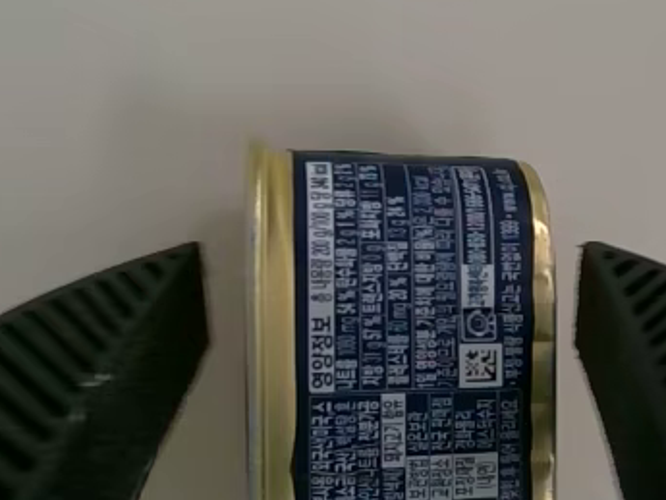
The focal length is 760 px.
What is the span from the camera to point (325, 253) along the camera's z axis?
117 mm

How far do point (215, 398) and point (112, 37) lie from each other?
0.08 m

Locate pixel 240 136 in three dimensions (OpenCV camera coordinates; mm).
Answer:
(-21, -26, 177)

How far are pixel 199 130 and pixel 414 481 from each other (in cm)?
9.7

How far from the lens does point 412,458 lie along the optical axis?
4.58 inches

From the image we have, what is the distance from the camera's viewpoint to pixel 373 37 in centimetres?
17.9

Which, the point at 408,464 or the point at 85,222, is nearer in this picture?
the point at 408,464

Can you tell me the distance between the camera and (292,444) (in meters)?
0.11

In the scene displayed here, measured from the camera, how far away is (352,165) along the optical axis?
0.398ft

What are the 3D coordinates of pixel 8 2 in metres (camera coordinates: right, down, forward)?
(-0.070, -0.054, 0.175)

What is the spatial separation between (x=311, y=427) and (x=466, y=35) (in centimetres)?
10.9

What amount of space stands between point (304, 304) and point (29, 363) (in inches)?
1.48

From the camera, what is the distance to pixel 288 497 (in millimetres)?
114

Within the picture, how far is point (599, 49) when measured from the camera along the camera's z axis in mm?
183

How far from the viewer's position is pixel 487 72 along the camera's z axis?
181mm

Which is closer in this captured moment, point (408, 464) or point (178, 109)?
point (408, 464)

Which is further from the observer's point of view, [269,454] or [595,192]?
[595,192]

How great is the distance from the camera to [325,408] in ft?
0.38

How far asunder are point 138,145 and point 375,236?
0.257 feet

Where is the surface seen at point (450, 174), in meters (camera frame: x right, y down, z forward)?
(0.019, -0.012, 0.123)
